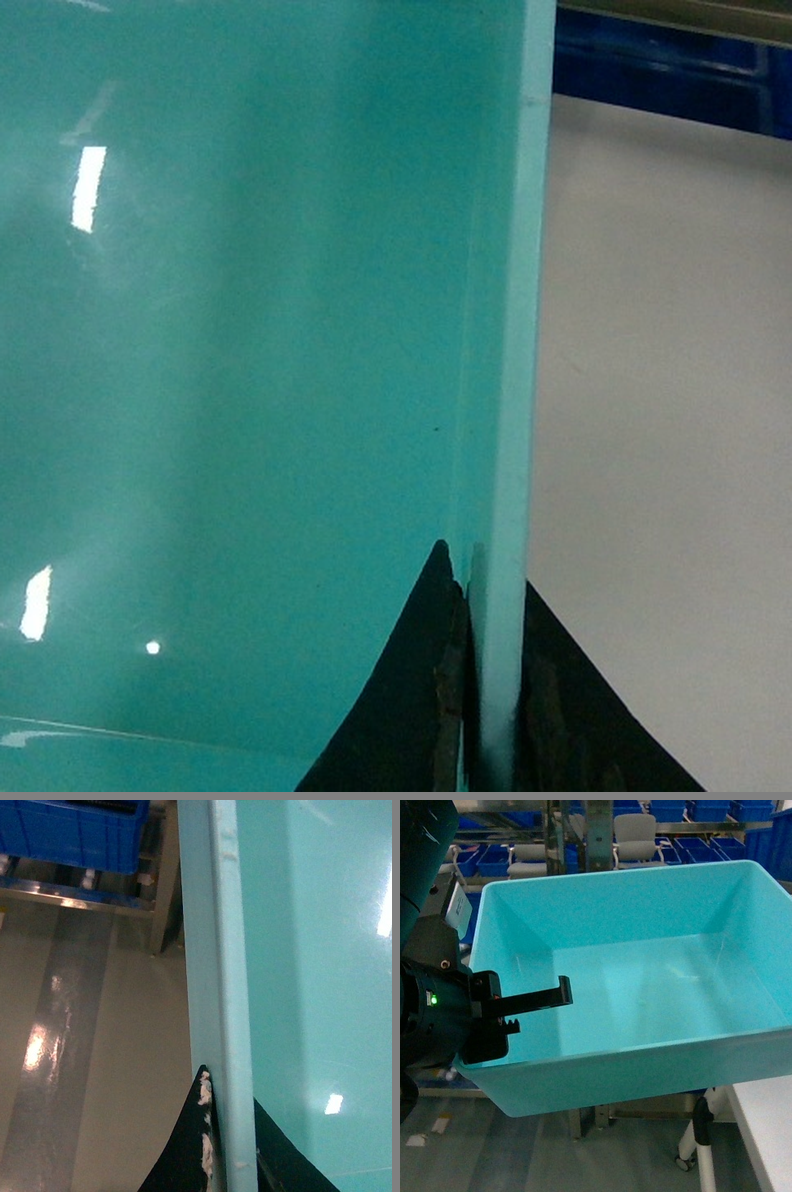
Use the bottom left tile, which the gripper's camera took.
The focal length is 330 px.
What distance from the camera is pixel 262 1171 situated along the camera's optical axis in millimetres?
62

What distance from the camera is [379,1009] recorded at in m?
0.174

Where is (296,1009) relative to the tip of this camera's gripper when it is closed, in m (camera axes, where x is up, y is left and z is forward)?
(0.018, -0.044, 0.064)

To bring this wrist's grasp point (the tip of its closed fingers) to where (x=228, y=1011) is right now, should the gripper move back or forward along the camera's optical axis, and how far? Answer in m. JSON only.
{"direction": "back", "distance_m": 0.033}

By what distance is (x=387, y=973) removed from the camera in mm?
176

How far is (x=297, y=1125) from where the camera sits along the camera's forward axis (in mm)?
155

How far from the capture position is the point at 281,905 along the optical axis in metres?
0.168

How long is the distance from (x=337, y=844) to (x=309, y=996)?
8.3 cm

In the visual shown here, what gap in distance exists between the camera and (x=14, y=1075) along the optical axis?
0.860m

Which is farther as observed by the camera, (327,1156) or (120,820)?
(120,820)

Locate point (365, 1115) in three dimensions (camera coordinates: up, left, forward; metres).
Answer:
(-0.059, -0.083, 0.163)

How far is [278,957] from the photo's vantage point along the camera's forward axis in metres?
0.165

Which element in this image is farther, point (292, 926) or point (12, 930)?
point (12, 930)

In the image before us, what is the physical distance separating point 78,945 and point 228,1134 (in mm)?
1043

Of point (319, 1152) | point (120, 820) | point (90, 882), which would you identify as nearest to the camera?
point (319, 1152)

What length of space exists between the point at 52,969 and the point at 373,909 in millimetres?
970

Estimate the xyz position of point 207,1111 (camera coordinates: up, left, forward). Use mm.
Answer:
(-25, -2, 72)

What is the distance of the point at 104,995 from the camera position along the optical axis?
3.221 ft

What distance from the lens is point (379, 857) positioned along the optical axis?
0.596 ft

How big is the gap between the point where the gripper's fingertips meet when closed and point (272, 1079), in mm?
66

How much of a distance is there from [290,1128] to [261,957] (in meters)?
0.082

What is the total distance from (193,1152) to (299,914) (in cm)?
13.8

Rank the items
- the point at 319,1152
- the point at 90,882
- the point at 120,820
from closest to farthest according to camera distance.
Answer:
the point at 319,1152 → the point at 120,820 → the point at 90,882

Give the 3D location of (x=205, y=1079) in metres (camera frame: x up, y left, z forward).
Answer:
(-0.020, -0.002, 0.078)

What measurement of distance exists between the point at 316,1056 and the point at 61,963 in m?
0.969

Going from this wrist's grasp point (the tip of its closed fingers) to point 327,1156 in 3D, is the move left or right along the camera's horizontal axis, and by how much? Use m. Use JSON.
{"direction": "right", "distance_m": 0.057}

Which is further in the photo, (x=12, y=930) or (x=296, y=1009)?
(x=12, y=930)
